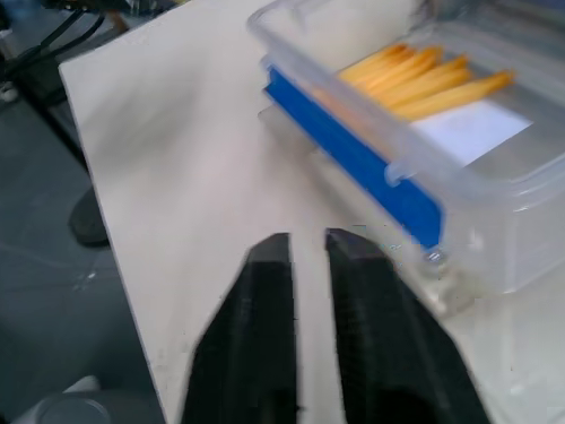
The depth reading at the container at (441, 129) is 24 centimetres.
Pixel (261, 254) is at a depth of 8 centimetres.
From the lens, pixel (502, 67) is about 25 centimetres away.
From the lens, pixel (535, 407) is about 16 centimetres away.
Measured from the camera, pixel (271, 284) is 7 centimetres away.
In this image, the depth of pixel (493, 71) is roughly 26 centimetres.
